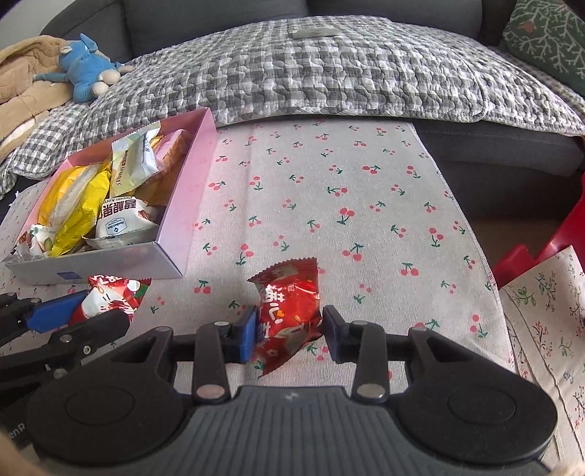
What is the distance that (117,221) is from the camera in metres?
0.185

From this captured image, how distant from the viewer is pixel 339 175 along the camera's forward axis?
250mm

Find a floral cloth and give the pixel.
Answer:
[548,311]

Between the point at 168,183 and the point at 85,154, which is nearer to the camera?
the point at 168,183

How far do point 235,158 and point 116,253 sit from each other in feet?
0.553

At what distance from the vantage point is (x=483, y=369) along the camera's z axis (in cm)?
5.5

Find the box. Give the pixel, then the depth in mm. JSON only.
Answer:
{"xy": [190, 182], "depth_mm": 227}

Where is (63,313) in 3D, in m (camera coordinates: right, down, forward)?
(-0.146, 0.042, 0.126)

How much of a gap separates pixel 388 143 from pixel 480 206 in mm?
330

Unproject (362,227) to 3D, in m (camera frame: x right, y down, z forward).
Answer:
(0.058, -0.017, 0.213)

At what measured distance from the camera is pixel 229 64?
311mm

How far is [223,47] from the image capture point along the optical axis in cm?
41.1

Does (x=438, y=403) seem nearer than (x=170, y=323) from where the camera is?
Yes

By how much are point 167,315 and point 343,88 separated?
12.23 inches

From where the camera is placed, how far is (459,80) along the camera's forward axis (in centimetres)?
27.4

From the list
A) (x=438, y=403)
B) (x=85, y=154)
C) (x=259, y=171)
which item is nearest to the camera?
(x=438, y=403)

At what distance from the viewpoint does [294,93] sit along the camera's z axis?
294 millimetres

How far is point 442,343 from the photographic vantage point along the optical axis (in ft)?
0.248

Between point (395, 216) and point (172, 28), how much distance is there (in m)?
0.831
